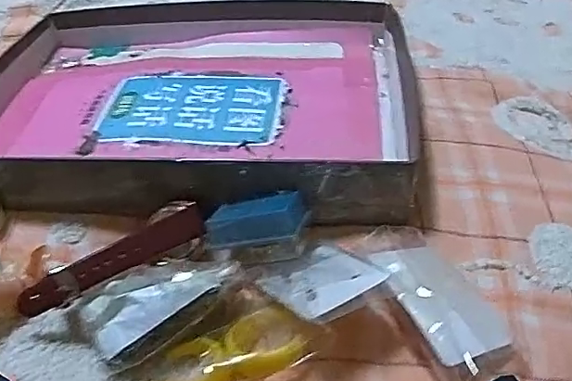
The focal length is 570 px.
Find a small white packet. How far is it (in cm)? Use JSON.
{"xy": [327, 281], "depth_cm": 23.7}
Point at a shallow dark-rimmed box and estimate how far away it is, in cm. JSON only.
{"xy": [374, 189], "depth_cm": 27.4}
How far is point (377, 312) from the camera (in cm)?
25.5
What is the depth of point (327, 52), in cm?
43.9
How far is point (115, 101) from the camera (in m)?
0.40
